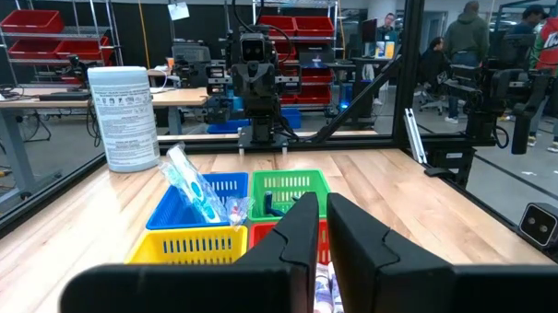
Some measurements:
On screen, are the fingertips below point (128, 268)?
No
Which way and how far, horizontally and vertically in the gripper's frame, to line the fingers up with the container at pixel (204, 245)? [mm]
Left: 113mm; down: 151mm
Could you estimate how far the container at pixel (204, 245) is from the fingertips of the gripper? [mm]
Around 263mm
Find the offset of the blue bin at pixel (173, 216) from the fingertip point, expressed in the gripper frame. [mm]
Left: 170mm; down: 150mm; forward: 241mm
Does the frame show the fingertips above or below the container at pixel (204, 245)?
Above
